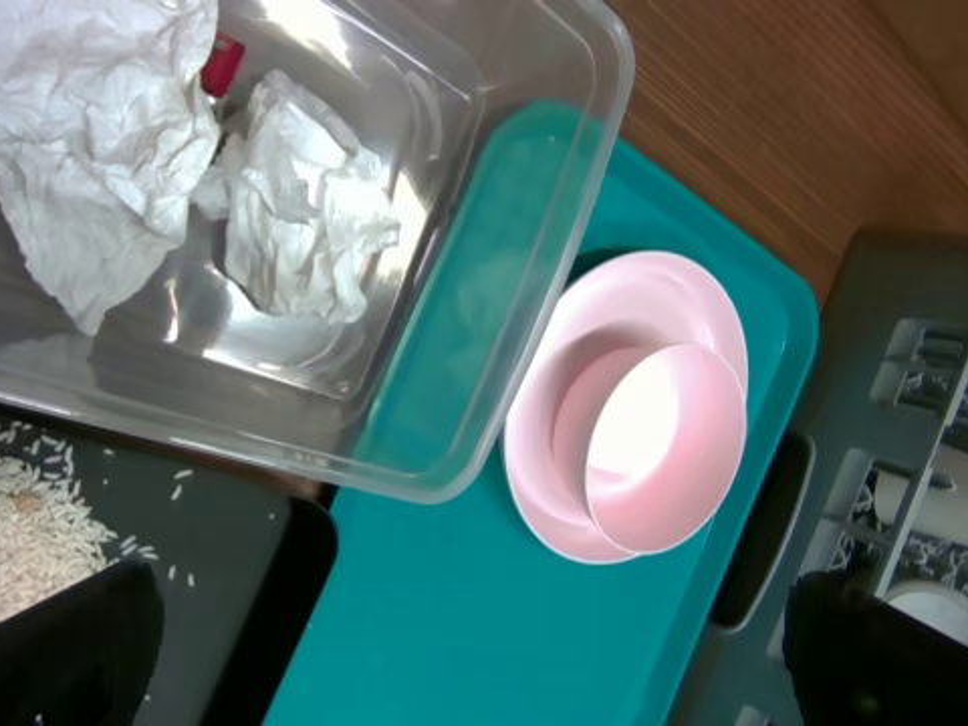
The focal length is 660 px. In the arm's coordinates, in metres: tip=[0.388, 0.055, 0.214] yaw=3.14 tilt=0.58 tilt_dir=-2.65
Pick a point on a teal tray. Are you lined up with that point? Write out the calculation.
Teal tray: at (470, 632)
Where the gripper would land: (219, 353)
Offset right in the image ≈ 0.126 m
Offset up in the image ≈ -0.174 m
Image right, in the arm's axes = (cos(yaw), sin(yaw)) = (cos(3.14), sin(3.14)) = (-1.000, 0.002)
Image up, in the arm's axes = (-sin(yaw), cos(yaw)) = (-0.002, -1.000)
Move = offset right × image right + offset up × image up = 0.126 × (-1.000, 0.002) + (-0.174) × (-0.002, -1.000) = (-0.126, 0.174) m
New position = tip + move = (0.388, 0.055) + (-0.126, 0.174) = (0.262, 0.229) m
Distance to move = √((-0.126)² + 0.174²) = 0.215 m
Lined up (within 0.02 m)? 0.215 ≥ 0.02, so no
